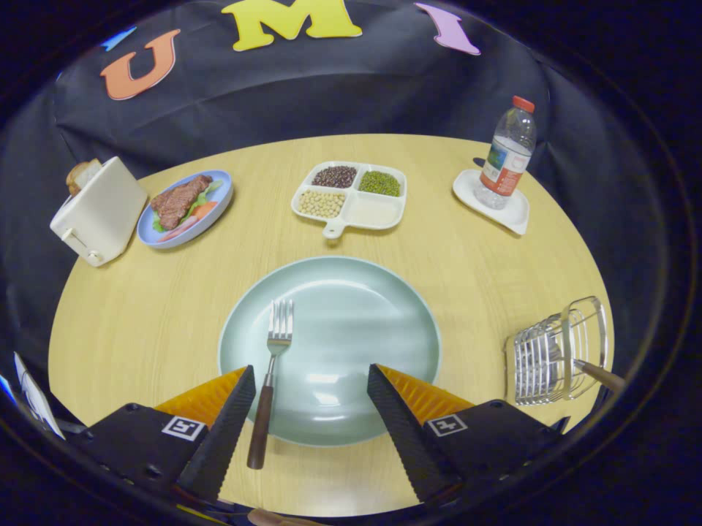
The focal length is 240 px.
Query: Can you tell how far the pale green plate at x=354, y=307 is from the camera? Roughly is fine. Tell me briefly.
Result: The pale green plate at x=354, y=307 lies at roughly 238 millimetres from the camera.
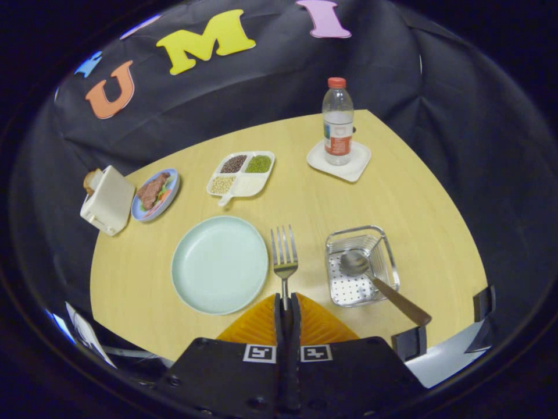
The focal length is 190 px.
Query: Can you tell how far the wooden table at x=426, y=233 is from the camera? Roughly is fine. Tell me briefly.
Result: The wooden table at x=426, y=233 lies at roughly 265 millimetres from the camera.
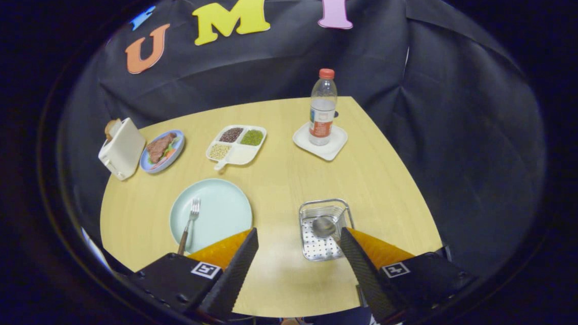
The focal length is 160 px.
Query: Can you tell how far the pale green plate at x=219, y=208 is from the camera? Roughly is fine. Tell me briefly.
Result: The pale green plate at x=219, y=208 lies at roughly 329 millimetres from the camera.
